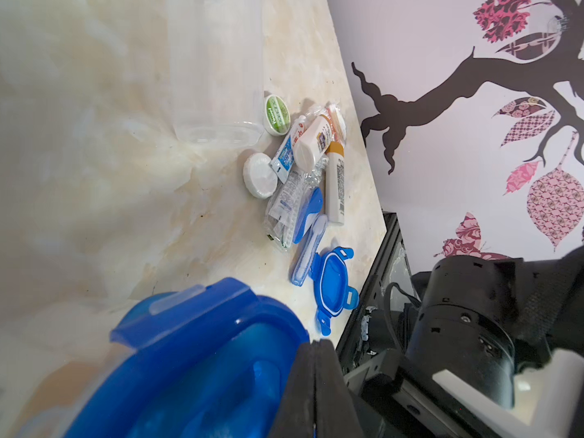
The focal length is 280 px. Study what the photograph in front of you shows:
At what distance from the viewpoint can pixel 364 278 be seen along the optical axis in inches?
20.47

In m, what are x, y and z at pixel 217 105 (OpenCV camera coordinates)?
(-0.071, -0.104, 0.268)

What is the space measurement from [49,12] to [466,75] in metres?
0.611

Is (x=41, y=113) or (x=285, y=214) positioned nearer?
(x=41, y=113)

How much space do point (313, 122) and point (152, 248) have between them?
25.4 cm

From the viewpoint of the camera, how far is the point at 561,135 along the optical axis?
1.544 feet

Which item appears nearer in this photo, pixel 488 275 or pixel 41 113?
pixel 41 113

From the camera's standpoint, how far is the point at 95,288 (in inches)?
7.12

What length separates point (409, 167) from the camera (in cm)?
64.0

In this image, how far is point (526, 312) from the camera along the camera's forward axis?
159 millimetres

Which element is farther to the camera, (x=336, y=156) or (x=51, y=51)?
(x=336, y=156)

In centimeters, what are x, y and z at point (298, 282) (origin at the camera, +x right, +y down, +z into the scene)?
(0.9, 7.0, 33.1)

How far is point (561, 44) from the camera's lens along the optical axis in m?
0.418

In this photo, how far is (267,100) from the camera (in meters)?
0.320

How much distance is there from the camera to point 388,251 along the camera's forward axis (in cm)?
63.2

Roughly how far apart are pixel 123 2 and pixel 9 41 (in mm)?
82

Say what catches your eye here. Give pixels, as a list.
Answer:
- blue-lidded canister [192, 371]

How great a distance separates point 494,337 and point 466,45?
1.755 ft
